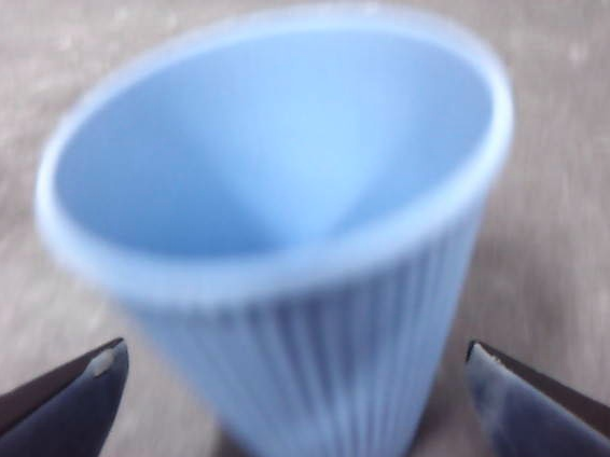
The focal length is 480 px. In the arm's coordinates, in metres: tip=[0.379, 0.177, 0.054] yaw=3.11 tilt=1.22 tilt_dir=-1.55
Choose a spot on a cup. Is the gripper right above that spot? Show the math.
Cup: pixel (281, 238)
Going straight down, the gripper lands at: (312, 425)
Error right in the picture ≈ -0.004 m
Error up in the picture ≈ 0.031 m
Picture right, in the arm's axes = (cos(yaw), sin(yaw)) = (cos(3.11), sin(3.11)) = (-1.000, 0.032)
Picture up, in the arm's axes = (-sin(yaw), cos(yaw)) = (-0.032, -1.000)
Move = error right × picture right + error up × picture up = -0.004 × (-1.000, 0.032) + 0.031 × (-0.032, -1.000) = (0.003, -0.031) m
Goal = tip + move = (0.379, 0.177) + (0.003, -0.031) = (0.382, 0.146) m
Length of the move = √(0.003² + (-0.031)²) = 0.031 m
Lined up (within 0.02 m)? 0.031 ≥ 0.02, so no
